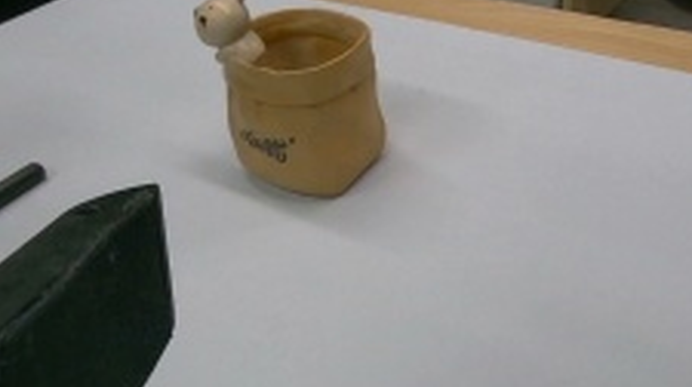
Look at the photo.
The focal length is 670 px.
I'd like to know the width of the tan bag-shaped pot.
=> 76 millimeters
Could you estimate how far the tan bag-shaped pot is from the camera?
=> 322 millimeters
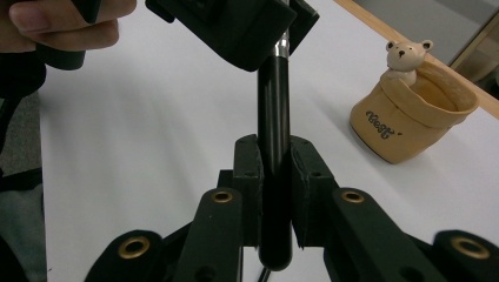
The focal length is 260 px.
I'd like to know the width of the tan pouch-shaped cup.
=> 100 millimeters
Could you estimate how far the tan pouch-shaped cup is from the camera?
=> 223 millimeters
